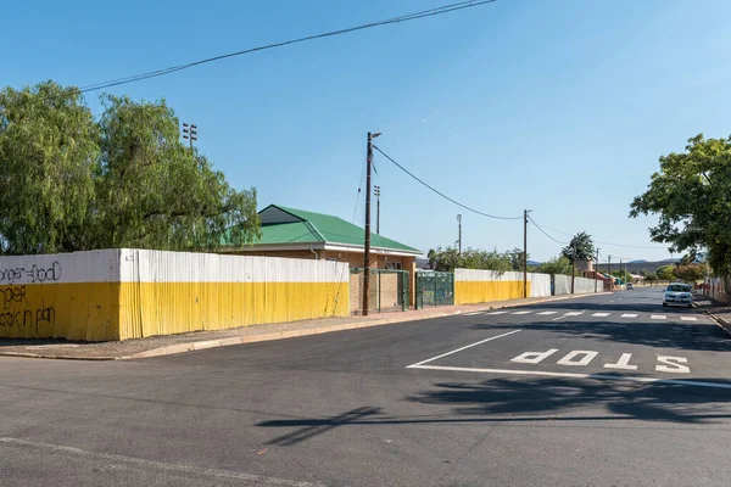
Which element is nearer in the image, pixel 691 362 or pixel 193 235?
pixel 691 362

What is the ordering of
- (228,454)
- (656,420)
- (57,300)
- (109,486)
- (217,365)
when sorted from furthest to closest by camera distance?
(57,300)
(217,365)
(656,420)
(228,454)
(109,486)

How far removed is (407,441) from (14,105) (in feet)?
62.5

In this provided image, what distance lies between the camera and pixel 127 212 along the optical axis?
68.9 ft

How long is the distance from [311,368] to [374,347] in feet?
13.2

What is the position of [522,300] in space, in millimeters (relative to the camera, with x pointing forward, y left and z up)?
(52656, -13396, -4847)

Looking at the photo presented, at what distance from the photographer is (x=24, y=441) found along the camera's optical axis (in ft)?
20.6

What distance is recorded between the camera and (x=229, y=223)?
24859mm

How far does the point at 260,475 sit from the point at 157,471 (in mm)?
904

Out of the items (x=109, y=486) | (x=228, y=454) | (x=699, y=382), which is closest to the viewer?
(x=109, y=486)

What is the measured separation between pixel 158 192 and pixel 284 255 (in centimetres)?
1189

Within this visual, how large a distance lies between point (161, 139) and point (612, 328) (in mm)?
17611

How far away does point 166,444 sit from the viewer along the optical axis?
6.15 metres

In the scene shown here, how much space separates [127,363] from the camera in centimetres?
1272

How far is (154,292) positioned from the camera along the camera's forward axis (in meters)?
16.7

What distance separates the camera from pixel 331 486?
4.93m

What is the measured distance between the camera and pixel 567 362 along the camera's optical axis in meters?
12.7

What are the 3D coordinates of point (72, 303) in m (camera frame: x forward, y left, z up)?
(16.48, 7.85, -1.62)

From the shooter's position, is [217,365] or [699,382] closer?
[699,382]

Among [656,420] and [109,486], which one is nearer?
[109,486]

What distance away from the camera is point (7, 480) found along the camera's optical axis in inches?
199

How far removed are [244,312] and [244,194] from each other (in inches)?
260

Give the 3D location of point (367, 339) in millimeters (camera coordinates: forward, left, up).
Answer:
(18000, -53, -2797)
